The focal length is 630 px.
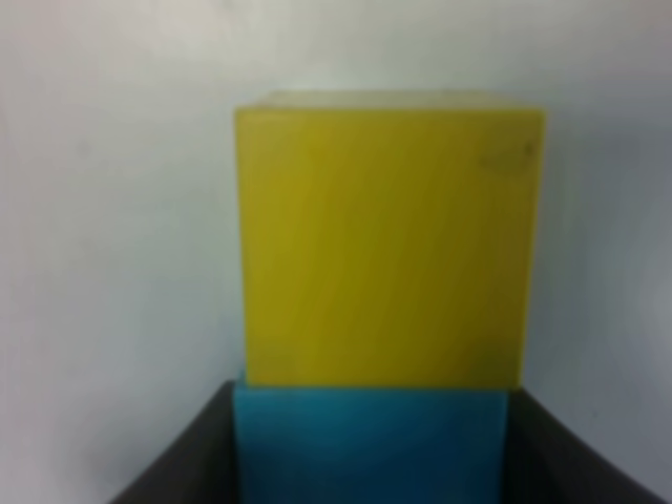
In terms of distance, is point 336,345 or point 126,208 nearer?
point 336,345

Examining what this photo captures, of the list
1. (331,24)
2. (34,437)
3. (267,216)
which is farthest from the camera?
(34,437)

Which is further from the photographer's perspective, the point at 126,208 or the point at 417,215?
the point at 126,208

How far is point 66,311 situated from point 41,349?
10 millimetres

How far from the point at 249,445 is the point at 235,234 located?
43 millimetres

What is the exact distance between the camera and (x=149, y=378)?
13.5 centimetres

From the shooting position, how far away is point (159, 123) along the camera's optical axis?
4.76 inches

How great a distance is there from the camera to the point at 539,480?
9.6 centimetres

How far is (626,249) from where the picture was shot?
127mm

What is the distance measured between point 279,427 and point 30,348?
6.4 cm

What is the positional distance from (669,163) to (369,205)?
0.227 feet

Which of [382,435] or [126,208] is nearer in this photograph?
[382,435]

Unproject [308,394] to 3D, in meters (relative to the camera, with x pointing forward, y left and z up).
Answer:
(0.098, 0.004, -0.021)

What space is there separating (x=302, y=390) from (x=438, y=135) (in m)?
0.043

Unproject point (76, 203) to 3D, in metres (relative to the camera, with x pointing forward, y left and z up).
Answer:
(0.125, 0.051, 0.010)

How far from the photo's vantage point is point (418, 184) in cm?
8.8

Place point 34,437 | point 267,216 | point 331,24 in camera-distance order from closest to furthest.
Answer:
point 267,216 < point 331,24 < point 34,437

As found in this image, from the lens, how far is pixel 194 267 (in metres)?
0.128

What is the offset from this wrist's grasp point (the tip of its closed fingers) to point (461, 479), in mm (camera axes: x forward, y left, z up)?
(-17, -16, -6)

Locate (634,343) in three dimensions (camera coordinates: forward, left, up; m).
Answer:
(0.133, -0.063, -0.018)

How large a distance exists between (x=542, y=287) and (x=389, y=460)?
0.051 meters

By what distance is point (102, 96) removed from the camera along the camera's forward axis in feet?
0.392

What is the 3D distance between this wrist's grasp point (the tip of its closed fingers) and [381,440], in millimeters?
20

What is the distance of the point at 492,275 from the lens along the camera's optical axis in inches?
3.59

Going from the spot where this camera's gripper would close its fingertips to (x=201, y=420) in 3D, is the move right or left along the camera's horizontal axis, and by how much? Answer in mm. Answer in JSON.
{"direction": "left", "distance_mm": 26}

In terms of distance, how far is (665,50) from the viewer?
4.61 inches
